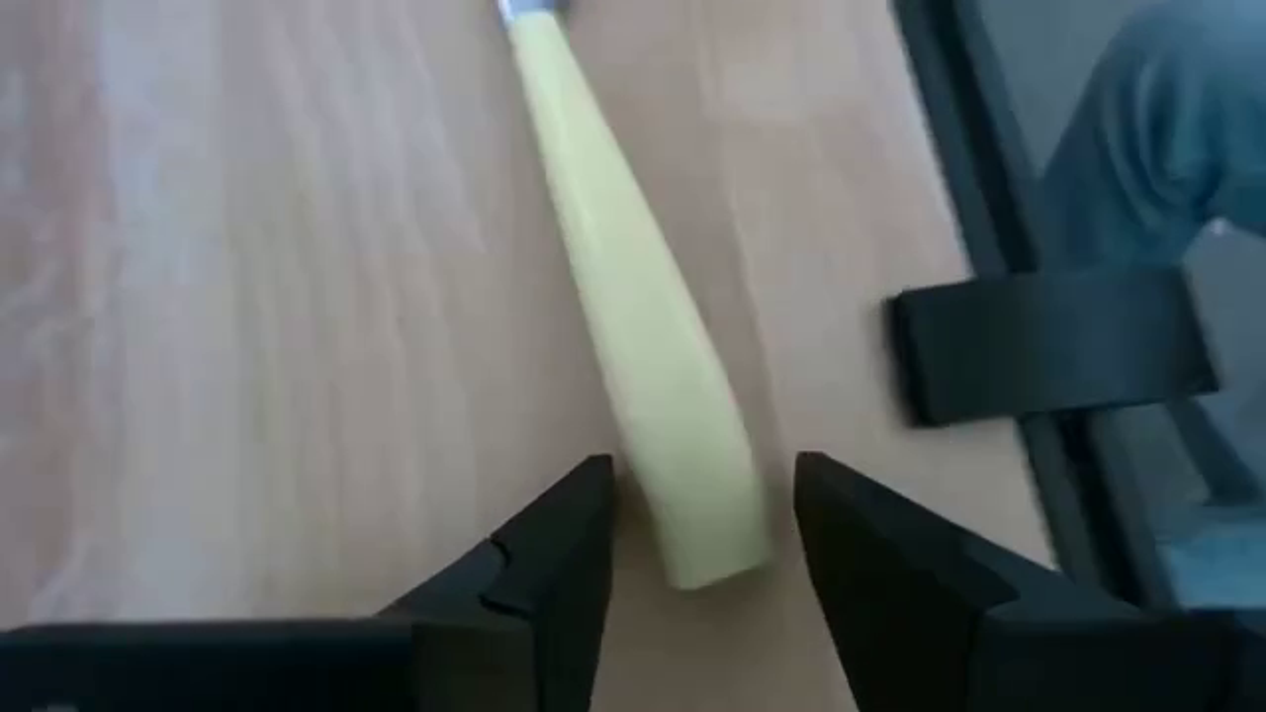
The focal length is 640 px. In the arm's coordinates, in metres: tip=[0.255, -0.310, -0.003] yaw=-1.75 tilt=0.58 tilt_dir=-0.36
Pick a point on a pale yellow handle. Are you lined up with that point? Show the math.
Pale yellow handle: pixel (687, 445)
Going straight down, the gripper lands at: (697, 475)
Gap right in the picture ≈ -0.003 m
Gap up in the picture ≈ 0.005 m
Picture right, in the arm's axes = (cos(yaw), sin(yaw)) = (cos(-1.75), sin(-1.75)) = (-0.178, -0.984)
Picture up, in the arm's axes = (-sin(yaw), cos(yaw)) = (0.984, -0.178)
Move = gap right · picture right + gap up · picture up = -0.003 · (-0.178, -0.984) + 0.005 · (0.984, -0.178) = (0.005, 0.002) m
Target = tip + move = (0.255, -0.310) + (0.005, 0.002) = (0.260, -0.308) m
Distance to move = √(0.005² + 0.002²) = 0.005 m
Lined up (within 0.02 m)? 0.005 < 0.02, so yes
